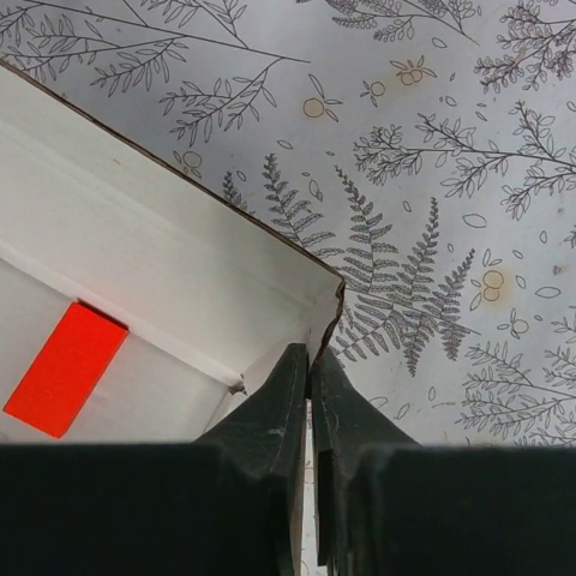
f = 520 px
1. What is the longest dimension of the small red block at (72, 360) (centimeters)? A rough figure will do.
Somewhere around 5 cm.
